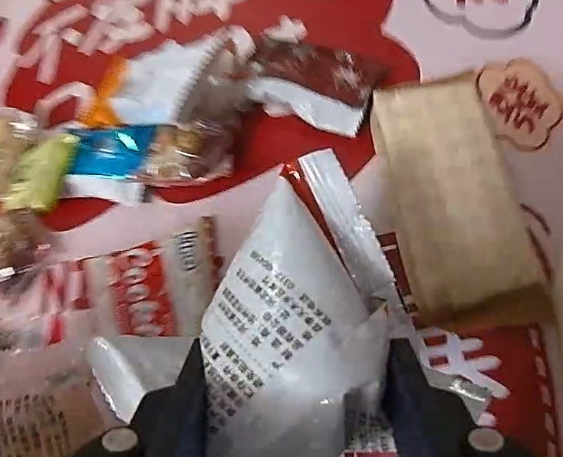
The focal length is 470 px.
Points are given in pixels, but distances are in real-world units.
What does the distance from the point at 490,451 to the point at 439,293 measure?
0.412 ft

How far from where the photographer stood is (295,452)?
0.323ft

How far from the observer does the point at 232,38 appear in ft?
0.946

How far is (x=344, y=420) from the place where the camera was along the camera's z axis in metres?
0.099

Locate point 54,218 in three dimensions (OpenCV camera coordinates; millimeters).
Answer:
(-149, -6, 281)

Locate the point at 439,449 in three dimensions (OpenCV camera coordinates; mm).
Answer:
(28, 39, 73)

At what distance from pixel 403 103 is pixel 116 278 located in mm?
173

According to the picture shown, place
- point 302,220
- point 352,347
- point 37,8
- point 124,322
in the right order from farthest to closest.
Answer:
point 37,8 → point 124,322 → point 302,220 → point 352,347

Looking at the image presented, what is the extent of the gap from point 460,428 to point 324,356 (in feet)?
0.120

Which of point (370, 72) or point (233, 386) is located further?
point (370, 72)

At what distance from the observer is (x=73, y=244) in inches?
10.63

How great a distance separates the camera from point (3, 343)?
263 mm

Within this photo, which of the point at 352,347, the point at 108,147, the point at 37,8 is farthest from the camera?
the point at 37,8

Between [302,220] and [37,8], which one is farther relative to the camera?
[37,8]

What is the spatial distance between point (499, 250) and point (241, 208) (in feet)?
0.426

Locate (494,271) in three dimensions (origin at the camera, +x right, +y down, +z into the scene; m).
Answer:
(0.092, 0.018, 0.187)

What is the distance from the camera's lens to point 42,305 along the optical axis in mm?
262

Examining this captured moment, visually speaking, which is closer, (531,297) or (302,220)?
(302,220)

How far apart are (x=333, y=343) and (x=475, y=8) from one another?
23.8 centimetres

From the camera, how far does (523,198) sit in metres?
0.204

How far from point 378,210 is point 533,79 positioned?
0.383ft

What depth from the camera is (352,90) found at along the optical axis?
0.238m

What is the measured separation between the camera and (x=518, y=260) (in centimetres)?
18.6
